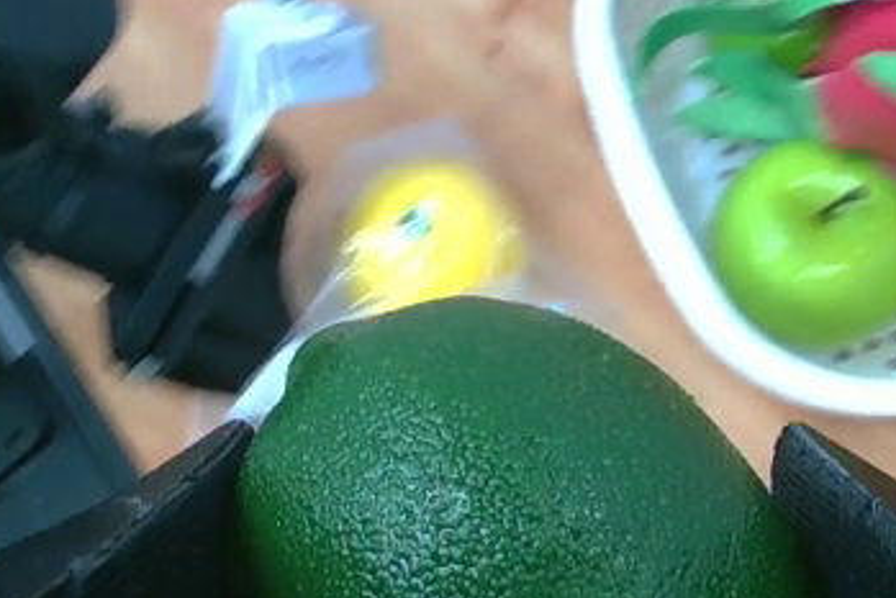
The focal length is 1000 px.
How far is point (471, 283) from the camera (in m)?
0.393
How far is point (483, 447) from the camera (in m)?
0.113
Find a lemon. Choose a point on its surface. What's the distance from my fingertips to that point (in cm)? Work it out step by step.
Where the fingertips would meet: pixel (523, 455), depth ≈ 14.9 cm
Lemon: pixel (430, 232), depth ≈ 38.9 cm
Ahead = object depth - fingertip depth = 38.9 - 14.9 = 24.0 cm
Right of the fingertips ≈ -3.8 cm
Down from the fingertips ≈ -5.4 cm
Total distance = √(ahead² + right² + down²) = √(24.0² + (-3.8)² + (-5.4)²) = 24.9 cm
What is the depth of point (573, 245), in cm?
44.8
